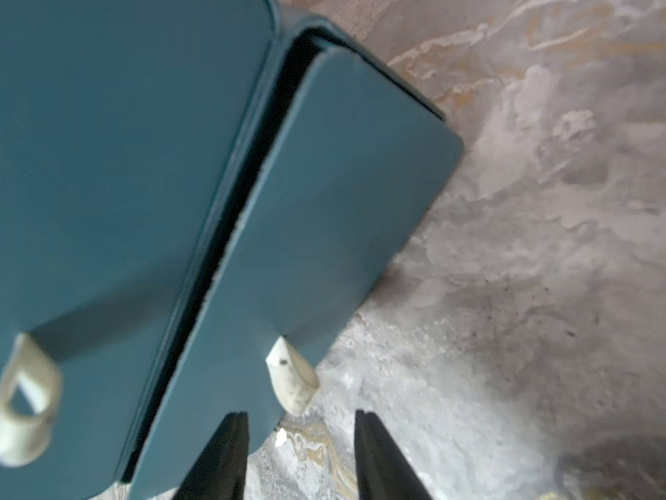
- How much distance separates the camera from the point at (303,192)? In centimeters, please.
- 8.2 centimeters
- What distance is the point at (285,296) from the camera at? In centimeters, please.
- 10.7 centimeters
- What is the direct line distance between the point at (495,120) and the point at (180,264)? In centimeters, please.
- 10.9 centimeters
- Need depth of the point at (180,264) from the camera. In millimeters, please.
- 85 millimeters
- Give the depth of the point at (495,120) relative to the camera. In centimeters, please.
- 11.3 centimeters
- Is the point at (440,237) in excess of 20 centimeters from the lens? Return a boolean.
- false
